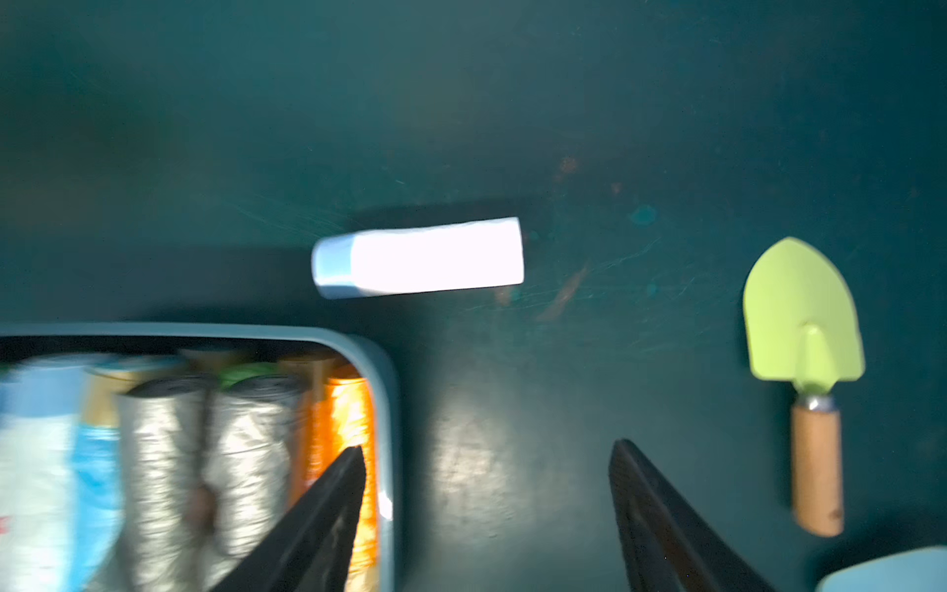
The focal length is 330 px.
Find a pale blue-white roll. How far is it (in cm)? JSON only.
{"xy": [471, 253], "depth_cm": 23.1}
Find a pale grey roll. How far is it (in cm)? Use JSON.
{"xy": [254, 412], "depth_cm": 19.3}
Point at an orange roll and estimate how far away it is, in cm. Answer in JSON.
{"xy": [346, 389], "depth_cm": 22.3}
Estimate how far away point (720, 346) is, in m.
0.257
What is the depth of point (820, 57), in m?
0.255
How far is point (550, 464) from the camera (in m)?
0.263
